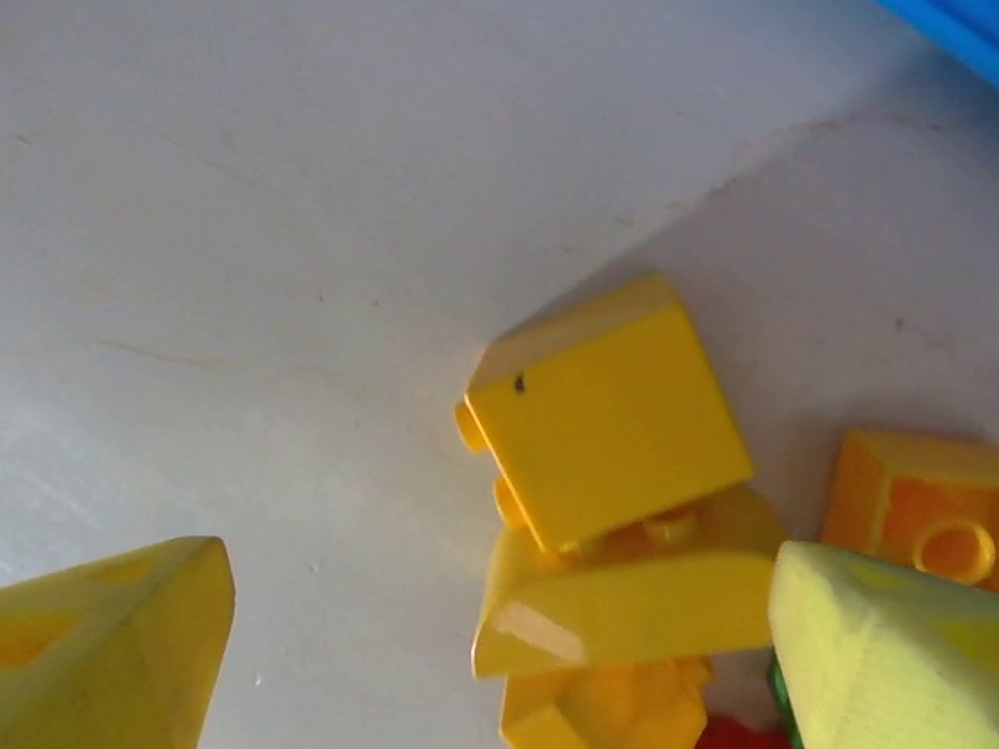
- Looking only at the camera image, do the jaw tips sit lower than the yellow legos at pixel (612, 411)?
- Yes.
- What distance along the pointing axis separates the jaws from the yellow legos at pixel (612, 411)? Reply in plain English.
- 2.5 centimetres.
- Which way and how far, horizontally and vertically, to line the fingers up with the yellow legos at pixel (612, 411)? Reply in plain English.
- Just 1.8 centimetres to the right and 0.9 centimetres up.
